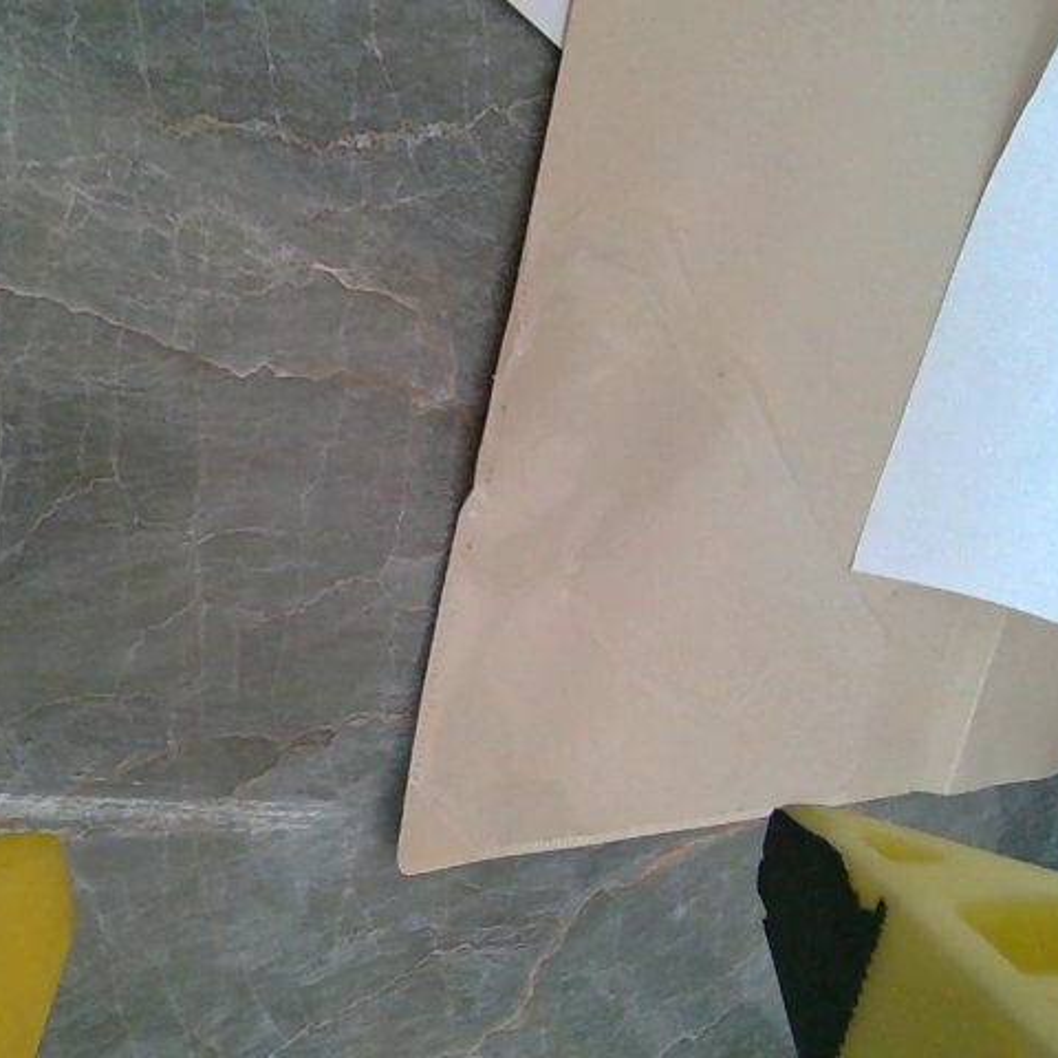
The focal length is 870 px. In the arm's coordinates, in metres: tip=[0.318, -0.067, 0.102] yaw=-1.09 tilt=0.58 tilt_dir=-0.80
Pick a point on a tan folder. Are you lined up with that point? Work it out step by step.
Tan folder: pixel (664, 655)
Where the gripper would land: (168, 599)
Gap right in the picture ≈ 0.135 m
Gap up in the picture ≈ -0.046 m
Picture right, in the arm's axes = (cos(yaw), sin(yaw)) = (cos(-1.09), sin(-1.09)) = (0.462, -0.887)
Picture up, in the arm's axes = (-sin(yaw), cos(yaw)) = (0.887, 0.462)
Move = gap right * picture right + gap up * picture up = 0.135 * (0.462, -0.887) + (-0.046) * (0.887, 0.462) = (0.022, -0.141) m
Goal = tip + move = (0.318, -0.067) + (0.022, -0.141) = (0.340, -0.208) m
Distance to move = sqrt(0.022^2 + (-0.141)^2) = 0.143 m
Lined up (within 0.02 m)? 0.143 >= 0.02, so no
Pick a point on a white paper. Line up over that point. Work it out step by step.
White paper: pixel (997, 494)
Where the gripper would land: (168, 599)
Gap right in the picture ≈ 0.295 m
Gap up in the picture ≈ -0.022 m (measured in the arm's xy plane; from this camera angle, the point appears above the landing spot)
Picture right, in the arm's axes = (cos(yaw), sin(yaw)) = (cos(-1.09), sin(-1.09)) = (0.462, -0.887)
Picture up, in the arm's axes = (-sin(yaw), cos(yaw)) = (0.887, 0.462)
Move = gap right * picture right + gap up * picture up = 0.295 * (0.462, -0.887) + (-0.022) * (0.887, 0.462) = (0.117, -0.272) m
Goal = tip + move = (0.318, -0.067) + (0.117, -0.272) = (0.435, -0.339) m
Distance to move = sqrt(0.117^2 + (-0.272)^2) = 0.296 m
Lined up to begin with (within 0.02 m)? 0.296 >= 0.02, so no
